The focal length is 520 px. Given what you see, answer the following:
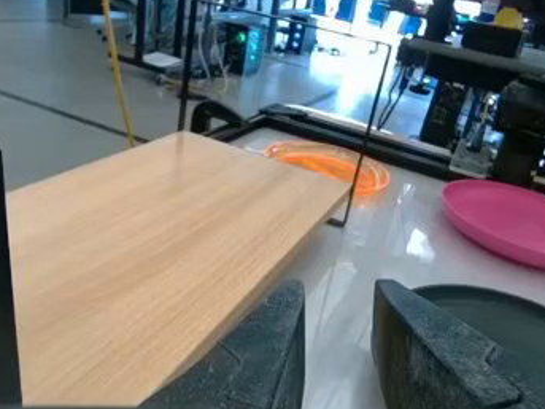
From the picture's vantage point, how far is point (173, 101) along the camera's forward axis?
12.594ft

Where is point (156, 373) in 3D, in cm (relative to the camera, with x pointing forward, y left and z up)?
(24.0, 5.4, -7.9)

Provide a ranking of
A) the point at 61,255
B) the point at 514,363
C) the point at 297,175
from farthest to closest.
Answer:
the point at 297,175 > the point at 61,255 > the point at 514,363

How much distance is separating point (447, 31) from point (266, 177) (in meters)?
0.750

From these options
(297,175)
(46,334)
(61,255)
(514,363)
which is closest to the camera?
(514,363)

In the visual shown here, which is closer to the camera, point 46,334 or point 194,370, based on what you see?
point 194,370

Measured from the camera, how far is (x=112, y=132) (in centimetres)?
304.3

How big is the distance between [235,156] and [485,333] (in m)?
0.288

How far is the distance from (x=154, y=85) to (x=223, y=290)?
405.1 cm

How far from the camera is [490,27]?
1.041m

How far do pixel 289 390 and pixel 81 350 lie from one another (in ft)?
0.647

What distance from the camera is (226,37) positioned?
4.389 metres

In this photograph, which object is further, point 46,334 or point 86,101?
point 86,101

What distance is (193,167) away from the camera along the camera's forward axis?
0.483m

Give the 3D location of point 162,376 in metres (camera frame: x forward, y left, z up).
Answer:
(0.240, 0.051, -0.080)

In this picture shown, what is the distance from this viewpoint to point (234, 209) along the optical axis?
41.7 cm

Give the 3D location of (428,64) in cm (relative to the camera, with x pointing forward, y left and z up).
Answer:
(107.0, -32.6, 29.2)

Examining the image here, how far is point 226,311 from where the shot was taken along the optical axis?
29.3 centimetres

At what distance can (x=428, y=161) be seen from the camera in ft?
2.393

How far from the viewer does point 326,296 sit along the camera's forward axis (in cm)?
40.6

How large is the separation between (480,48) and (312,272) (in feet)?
2.726

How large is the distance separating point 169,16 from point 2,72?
1455 mm

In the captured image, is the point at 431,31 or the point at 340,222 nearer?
the point at 340,222
